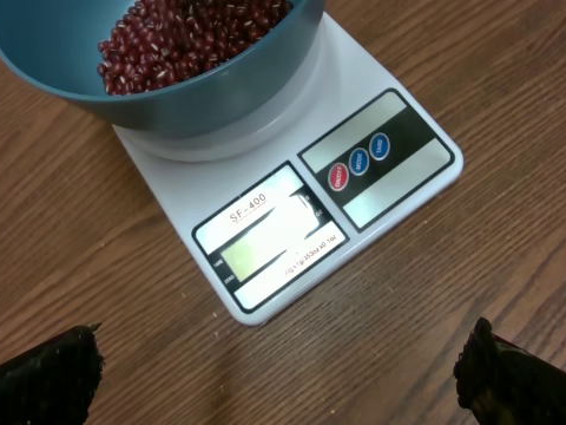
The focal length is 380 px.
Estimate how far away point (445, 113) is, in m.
0.232
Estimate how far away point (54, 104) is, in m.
0.280
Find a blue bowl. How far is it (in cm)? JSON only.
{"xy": [45, 33], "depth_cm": 19.8}
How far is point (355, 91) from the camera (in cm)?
22.0
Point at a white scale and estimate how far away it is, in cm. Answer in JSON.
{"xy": [283, 189], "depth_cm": 21.0}
